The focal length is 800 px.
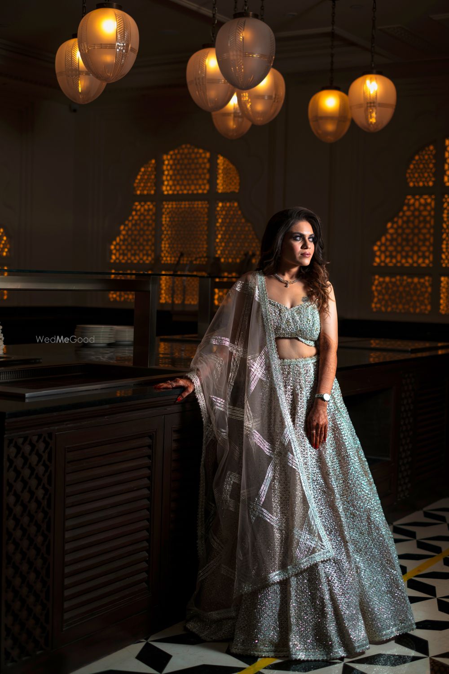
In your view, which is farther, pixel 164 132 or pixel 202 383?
pixel 164 132

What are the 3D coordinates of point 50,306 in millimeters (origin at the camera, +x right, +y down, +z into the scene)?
(-1895, -331, 8773)

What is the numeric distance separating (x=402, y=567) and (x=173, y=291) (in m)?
5.03

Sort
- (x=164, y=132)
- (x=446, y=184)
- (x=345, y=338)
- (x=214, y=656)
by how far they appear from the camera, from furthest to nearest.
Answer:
(x=164, y=132) → (x=446, y=184) → (x=345, y=338) → (x=214, y=656)

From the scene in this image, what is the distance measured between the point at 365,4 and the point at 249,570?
14.6 feet

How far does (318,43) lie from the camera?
6805 millimetres

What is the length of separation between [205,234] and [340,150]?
1.72m

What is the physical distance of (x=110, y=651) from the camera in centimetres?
277

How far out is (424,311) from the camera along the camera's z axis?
23.6 ft

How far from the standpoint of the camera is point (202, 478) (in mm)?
3041

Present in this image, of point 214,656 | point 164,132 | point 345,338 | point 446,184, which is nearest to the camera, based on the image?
point 214,656

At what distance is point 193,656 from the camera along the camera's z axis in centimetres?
280

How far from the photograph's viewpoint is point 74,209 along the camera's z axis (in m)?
8.95

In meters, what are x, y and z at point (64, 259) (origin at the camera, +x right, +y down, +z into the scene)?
(-1.77, -0.86, 8.91)

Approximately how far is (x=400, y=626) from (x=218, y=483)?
2.89 feet

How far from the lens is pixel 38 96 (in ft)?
27.7

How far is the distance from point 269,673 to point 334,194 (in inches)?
211

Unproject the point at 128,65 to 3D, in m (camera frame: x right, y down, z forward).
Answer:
(-0.45, -1.27, 3.76)

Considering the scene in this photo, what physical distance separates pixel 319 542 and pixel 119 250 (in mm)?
6367

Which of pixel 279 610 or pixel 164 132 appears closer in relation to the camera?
pixel 279 610

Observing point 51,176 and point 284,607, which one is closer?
point 284,607

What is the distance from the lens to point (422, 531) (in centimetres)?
455

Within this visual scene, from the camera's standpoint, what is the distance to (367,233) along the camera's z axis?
7340 mm
